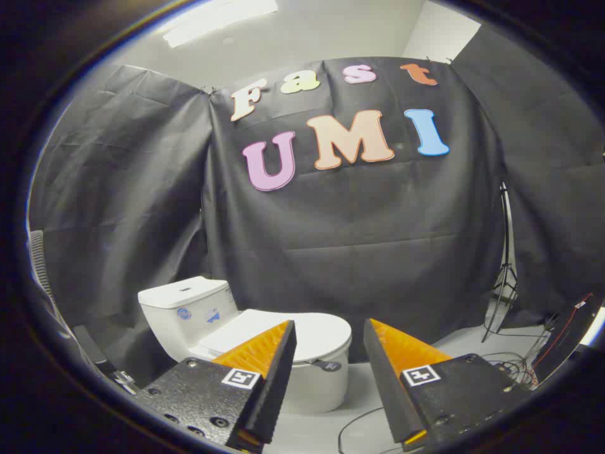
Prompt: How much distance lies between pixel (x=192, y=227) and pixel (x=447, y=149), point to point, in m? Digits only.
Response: 1.297

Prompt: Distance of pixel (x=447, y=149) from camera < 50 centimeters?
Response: No

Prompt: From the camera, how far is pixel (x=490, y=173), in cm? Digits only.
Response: 60.3

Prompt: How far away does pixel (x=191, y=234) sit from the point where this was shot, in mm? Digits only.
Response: 906

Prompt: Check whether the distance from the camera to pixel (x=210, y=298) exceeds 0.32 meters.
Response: Yes

